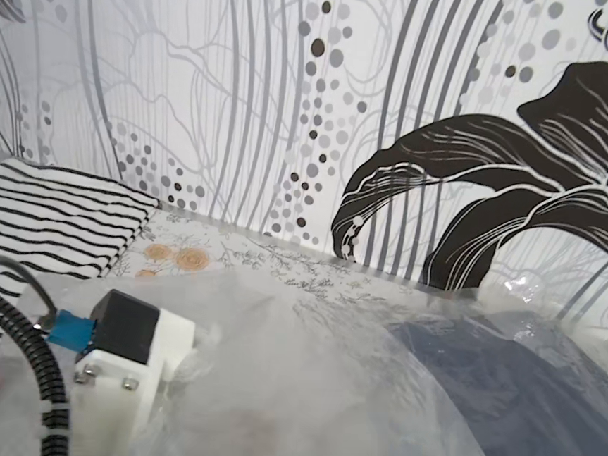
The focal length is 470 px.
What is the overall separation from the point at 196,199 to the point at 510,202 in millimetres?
381

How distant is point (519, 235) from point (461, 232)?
63 millimetres

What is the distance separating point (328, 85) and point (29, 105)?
39.4 cm

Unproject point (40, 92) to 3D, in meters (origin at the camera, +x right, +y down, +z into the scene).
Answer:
(-0.332, -0.155, 0.614)

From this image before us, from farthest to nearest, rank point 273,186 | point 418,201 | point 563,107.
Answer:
point 273,186, point 418,201, point 563,107

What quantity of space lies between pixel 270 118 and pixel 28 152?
36.0 cm

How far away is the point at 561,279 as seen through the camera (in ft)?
1.831

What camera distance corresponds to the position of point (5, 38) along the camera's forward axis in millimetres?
589

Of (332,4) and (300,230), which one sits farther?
(300,230)

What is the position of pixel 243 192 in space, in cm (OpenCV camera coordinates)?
(-7.7, -3.9, 61.0)

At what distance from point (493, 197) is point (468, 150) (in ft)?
0.192

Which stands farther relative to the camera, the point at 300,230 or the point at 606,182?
the point at 300,230

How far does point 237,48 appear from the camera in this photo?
0.532 metres

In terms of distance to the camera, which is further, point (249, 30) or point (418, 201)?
point (418, 201)

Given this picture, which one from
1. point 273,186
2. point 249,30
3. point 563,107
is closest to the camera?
point 563,107

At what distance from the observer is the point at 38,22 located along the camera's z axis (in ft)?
1.871

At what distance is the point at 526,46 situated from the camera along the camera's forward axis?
0.464 metres

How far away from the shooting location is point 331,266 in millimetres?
578

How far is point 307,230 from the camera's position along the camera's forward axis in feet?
2.007

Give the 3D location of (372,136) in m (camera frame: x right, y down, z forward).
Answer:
(0.074, -0.090, 0.539)

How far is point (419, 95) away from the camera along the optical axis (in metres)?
0.507

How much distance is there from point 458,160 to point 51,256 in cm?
44.5

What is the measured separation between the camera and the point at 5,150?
0.671 m
